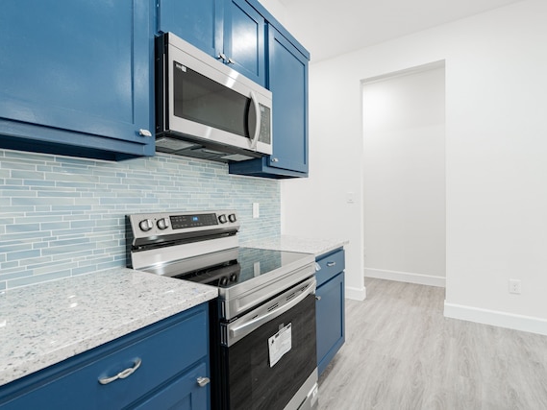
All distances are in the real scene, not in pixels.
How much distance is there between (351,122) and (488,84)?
1.28 metres

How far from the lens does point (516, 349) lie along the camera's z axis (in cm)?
221

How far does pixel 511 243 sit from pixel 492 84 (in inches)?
56.8

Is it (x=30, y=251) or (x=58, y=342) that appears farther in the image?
(x=30, y=251)

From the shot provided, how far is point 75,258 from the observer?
1.15 m

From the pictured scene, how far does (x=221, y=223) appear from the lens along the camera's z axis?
174 centimetres

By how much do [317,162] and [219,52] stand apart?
2.27m

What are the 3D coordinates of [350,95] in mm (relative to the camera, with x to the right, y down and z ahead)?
(889, -1269, 3343)

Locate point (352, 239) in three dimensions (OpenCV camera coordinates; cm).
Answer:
(90, 40, 332)

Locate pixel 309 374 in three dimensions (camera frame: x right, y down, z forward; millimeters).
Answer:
(188, 901, 1532)

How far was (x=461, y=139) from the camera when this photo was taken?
2.76 metres

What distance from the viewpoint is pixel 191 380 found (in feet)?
2.98

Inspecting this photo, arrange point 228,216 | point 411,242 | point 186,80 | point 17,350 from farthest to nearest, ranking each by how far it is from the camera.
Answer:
point 411,242 > point 228,216 > point 186,80 > point 17,350

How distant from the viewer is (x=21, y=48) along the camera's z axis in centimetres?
79

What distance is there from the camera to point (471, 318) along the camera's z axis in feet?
8.94

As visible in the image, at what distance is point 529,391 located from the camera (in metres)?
1.74

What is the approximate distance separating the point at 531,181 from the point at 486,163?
0.36 metres

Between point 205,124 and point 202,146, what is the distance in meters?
0.14

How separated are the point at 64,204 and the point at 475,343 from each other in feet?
9.64

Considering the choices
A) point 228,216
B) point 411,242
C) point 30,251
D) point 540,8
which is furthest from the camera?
point 411,242

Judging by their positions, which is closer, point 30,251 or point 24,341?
point 24,341

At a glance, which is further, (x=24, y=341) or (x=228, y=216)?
(x=228, y=216)

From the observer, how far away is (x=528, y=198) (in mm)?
2493
